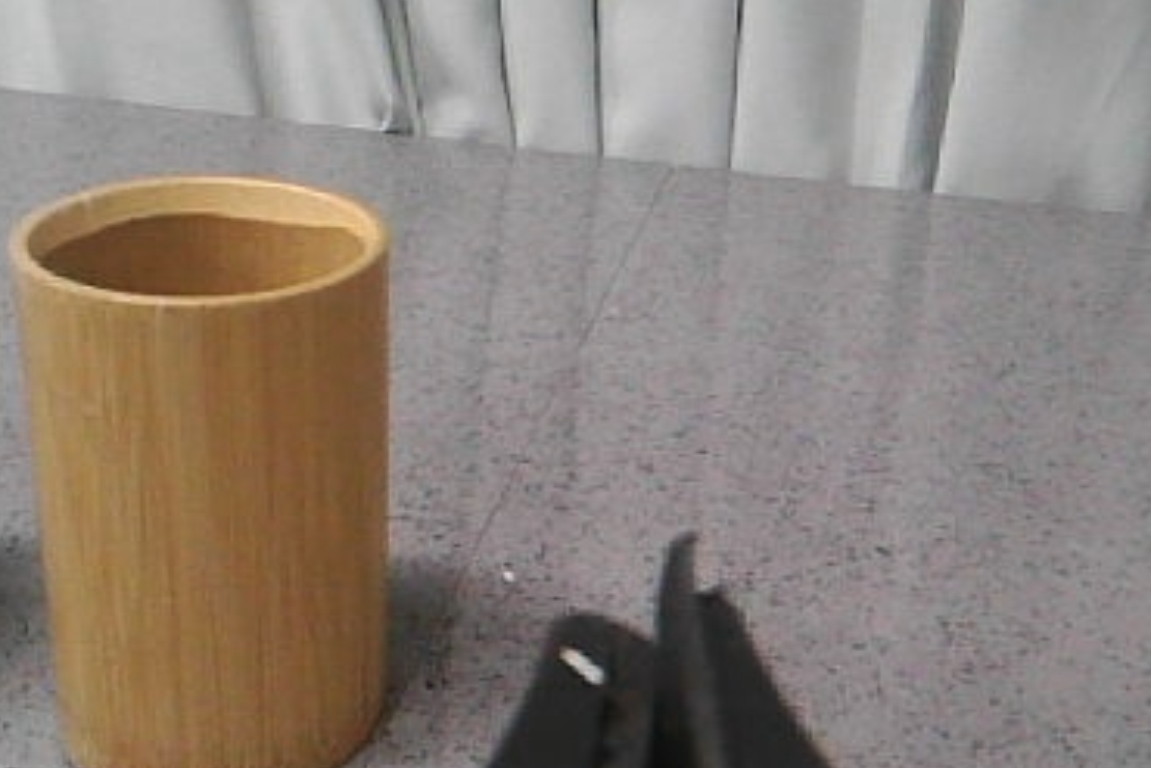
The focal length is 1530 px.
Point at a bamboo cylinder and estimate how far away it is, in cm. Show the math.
Location: (203, 312)
Opposite edges: (38, 492), (384, 492)
Size in pixels = 384 − 38 = 346 px
Actual size ≈ 7.6 cm
Distance from the camera = focal length × actual size / size in pixels = 1530 × 7.6 / 346 = 33.6 cm
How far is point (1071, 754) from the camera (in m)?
0.396
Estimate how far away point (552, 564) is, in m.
0.464
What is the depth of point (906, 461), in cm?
53.5
